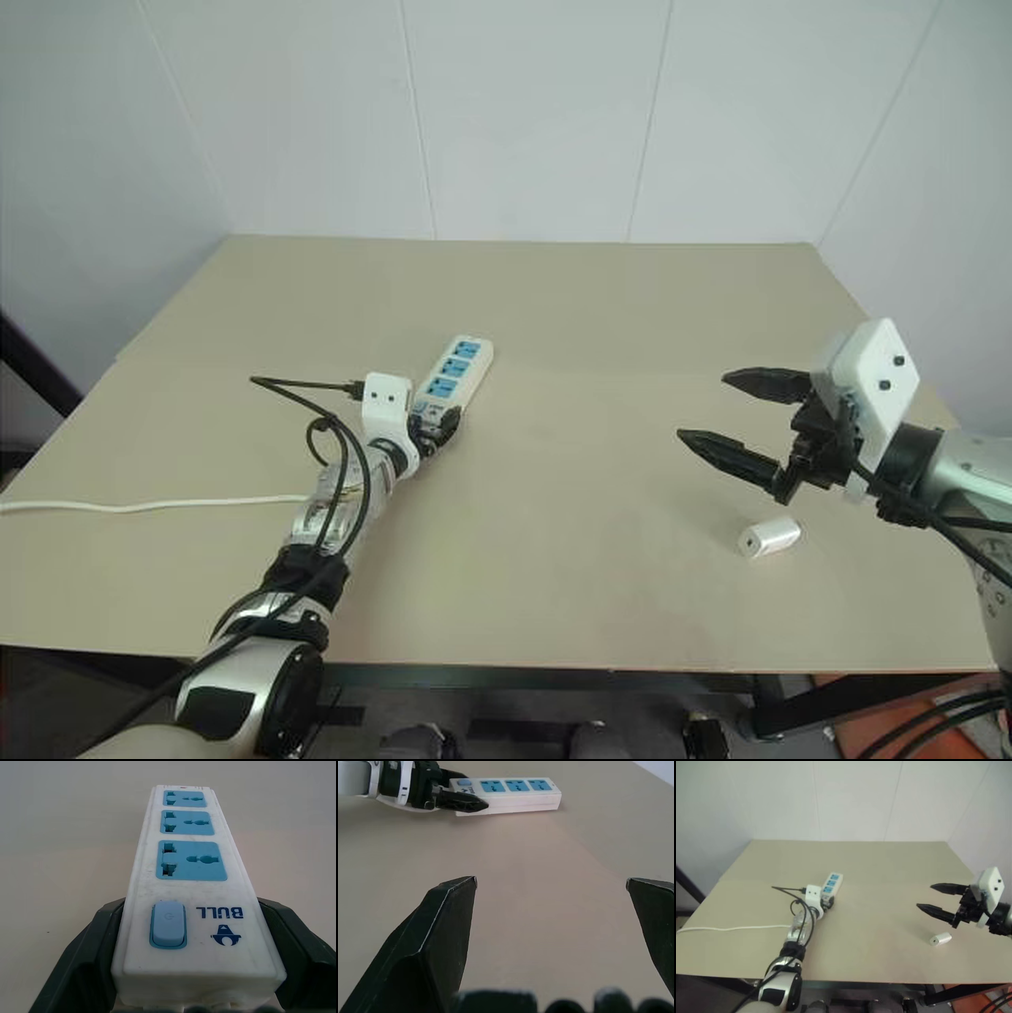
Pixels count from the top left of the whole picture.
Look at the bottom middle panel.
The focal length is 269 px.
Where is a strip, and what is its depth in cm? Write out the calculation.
Pixel: (514, 793)
Edge pixels: (506, 778), (507, 813)
Span in pixels = √((507 - 506)² + (813 - 778)²) = 35 px
True span ≈ 5.9 cm
Depth = focal length × true span / span in pixels = 269 × 5.9 / 35 = 45.3 cm
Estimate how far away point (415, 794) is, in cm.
34.1
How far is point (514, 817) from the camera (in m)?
0.442
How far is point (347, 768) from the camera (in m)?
0.292
